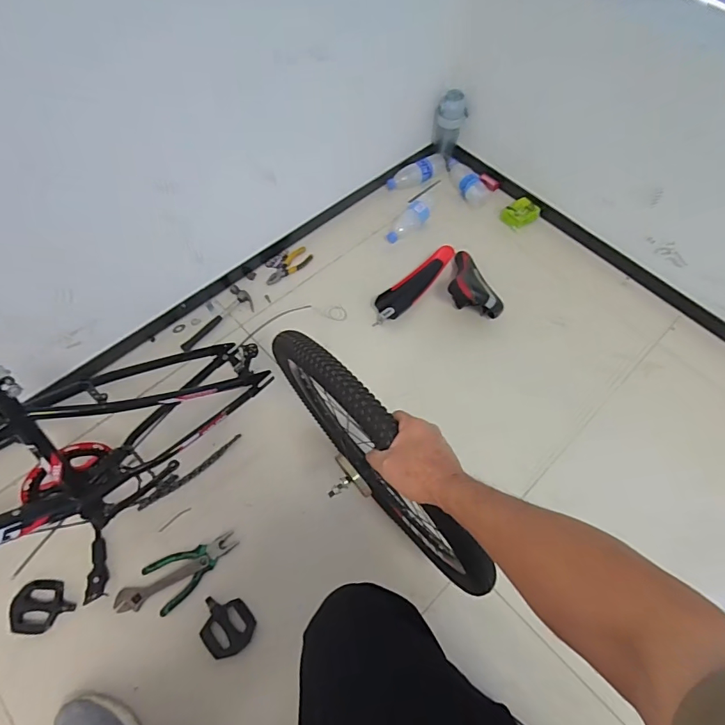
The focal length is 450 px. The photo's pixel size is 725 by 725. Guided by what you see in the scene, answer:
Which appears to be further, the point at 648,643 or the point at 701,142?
the point at 701,142

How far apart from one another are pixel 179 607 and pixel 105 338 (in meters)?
0.618

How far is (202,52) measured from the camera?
2.989ft

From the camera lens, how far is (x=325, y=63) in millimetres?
1086

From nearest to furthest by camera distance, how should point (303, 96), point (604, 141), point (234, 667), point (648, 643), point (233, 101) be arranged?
point (648, 643) → point (234, 667) → point (233, 101) → point (303, 96) → point (604, 141)

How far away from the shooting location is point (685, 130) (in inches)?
41.38

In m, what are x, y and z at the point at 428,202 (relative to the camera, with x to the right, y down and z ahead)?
(0.205, -0.493, 1.404)

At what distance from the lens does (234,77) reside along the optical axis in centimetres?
96.2

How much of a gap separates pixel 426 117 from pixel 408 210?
0.314 metres

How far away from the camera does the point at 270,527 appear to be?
3.239 ft

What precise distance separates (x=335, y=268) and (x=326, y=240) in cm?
9.9

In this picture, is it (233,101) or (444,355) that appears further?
(444,355)

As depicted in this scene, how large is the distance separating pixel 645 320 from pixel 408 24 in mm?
1022

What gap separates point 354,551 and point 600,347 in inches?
32.89

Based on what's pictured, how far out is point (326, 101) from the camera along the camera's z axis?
1.147 meters

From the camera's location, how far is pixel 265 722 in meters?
0.817

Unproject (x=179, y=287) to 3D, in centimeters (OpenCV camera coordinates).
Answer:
(-46.3, -19.1, 115.2)

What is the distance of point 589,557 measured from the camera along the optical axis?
0.322 m

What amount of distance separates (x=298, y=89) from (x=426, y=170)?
19.85 inches

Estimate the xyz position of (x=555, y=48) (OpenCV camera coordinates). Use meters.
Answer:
(0.495, -0.805, 1.166)

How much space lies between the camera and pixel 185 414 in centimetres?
105.6

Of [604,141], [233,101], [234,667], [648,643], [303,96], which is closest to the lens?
[648,643]
